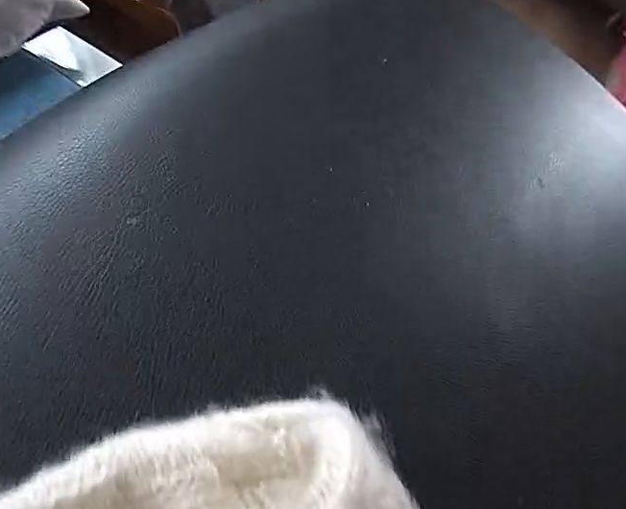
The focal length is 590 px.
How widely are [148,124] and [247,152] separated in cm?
4.2

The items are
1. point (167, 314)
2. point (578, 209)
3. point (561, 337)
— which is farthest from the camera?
point (578, 209)

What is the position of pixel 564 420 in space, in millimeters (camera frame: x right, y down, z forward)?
(108, 67, 228)

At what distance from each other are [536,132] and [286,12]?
16.2cm

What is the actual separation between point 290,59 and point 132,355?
6.97 inches

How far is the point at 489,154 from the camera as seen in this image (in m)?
0.305

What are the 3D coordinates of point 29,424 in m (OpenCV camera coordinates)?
(-0.084, 0.047, 0.154)

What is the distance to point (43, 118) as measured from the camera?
22.1 centimetres

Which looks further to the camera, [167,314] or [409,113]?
[409,113]

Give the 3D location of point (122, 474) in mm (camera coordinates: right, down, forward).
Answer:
(-49, 55, 137)

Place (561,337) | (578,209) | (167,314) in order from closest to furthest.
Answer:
1. (167,314)
2. (561,337)
3. (578,209)

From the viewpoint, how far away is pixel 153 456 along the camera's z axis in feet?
0.470

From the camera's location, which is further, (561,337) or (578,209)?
(578,209)

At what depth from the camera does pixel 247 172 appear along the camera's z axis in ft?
0.774

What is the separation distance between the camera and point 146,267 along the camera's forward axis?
0.197 m

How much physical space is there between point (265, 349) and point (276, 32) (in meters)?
0.182

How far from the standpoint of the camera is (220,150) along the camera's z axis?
23.7cm

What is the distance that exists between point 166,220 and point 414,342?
4.04 inches

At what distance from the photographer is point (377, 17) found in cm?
34.5

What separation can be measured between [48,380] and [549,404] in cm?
19.4

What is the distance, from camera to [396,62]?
1.054 ft

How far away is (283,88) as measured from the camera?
27.3 centimetres
